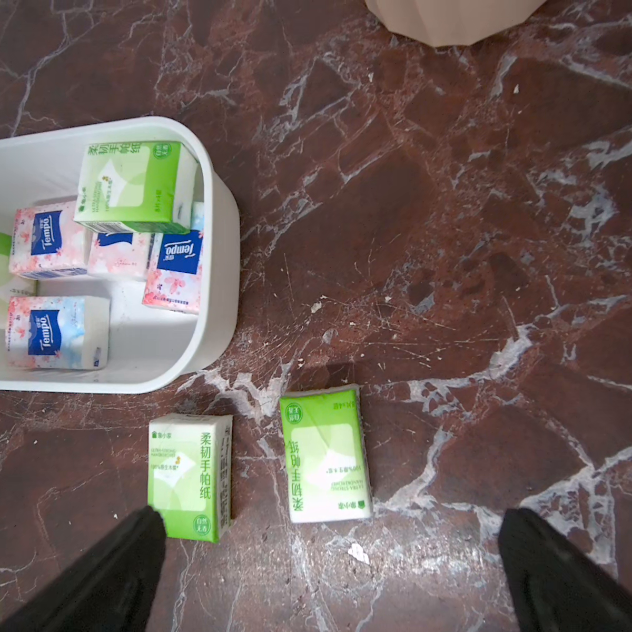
> Which half of the photo could be discarded by mistake without losing the part of the white storage box at pixel (x=0, y=176), left or right?
right
> To get rid of the part of the white storage box at pixel (x=0, y=176) with a single half-width crop, which side should I cut away, right or left?
left
